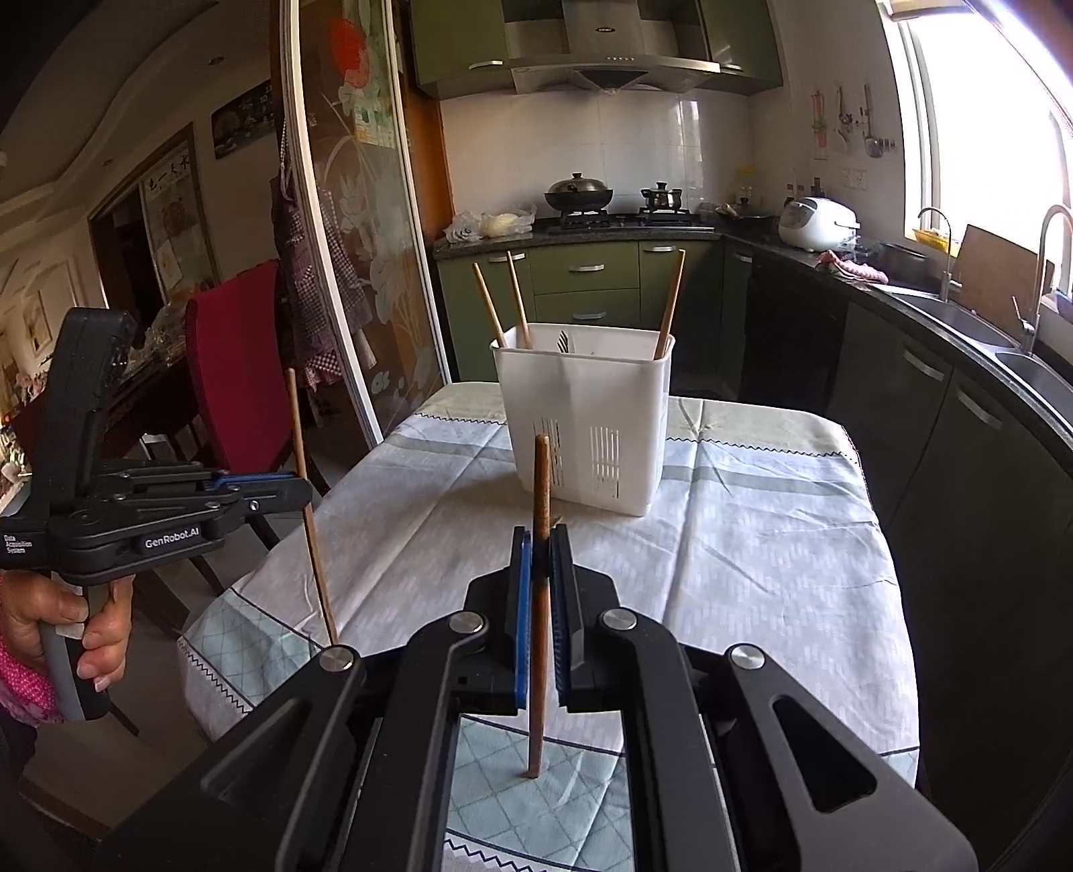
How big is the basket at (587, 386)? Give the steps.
True size ≈ 16.3 cm
Opposite edges: (569, 500), (584, 325)
Apparent size = √((584 - 569)² + (500 - 325)²) = 176 px
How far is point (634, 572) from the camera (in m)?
0.322
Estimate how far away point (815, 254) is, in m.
1.091
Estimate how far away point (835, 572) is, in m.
0.276
